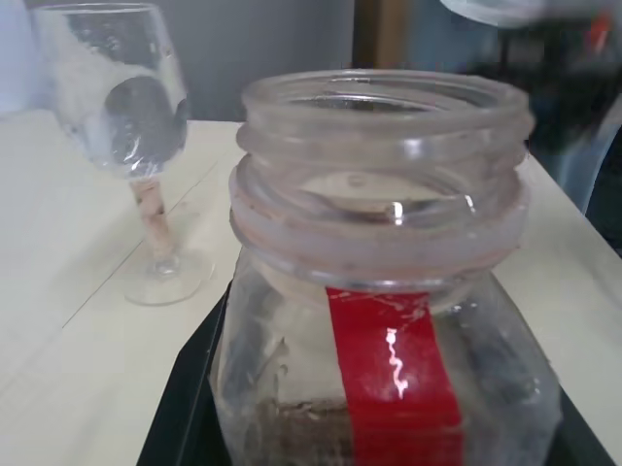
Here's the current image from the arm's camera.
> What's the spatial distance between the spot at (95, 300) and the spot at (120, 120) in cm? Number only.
14.2
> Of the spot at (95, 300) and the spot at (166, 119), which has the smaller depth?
spot at (166, 119)
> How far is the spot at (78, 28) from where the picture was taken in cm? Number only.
17.1
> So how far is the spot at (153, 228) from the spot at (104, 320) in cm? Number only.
7.0
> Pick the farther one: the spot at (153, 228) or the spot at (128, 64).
spot at (153, 228)
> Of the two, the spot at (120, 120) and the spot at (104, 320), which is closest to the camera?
spot at (120, 120)
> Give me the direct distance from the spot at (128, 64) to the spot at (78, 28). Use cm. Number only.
2.4
